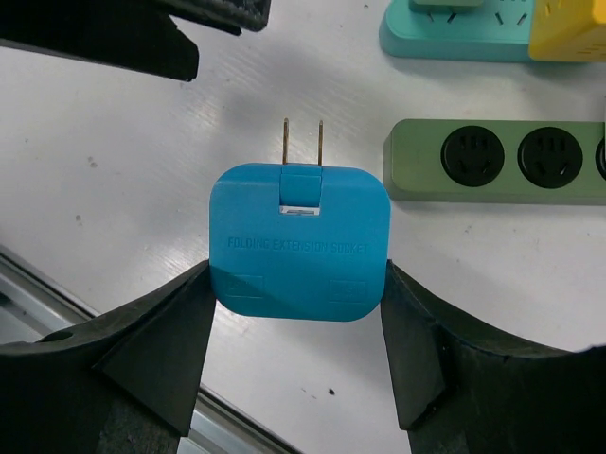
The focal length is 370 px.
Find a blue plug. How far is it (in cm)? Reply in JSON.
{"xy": [299, 241], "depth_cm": 13.2}
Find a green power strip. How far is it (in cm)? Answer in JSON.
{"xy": [492, 161], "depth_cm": 21.7}
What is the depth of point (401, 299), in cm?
11.1
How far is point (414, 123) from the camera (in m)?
0.224
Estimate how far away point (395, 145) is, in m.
0.223
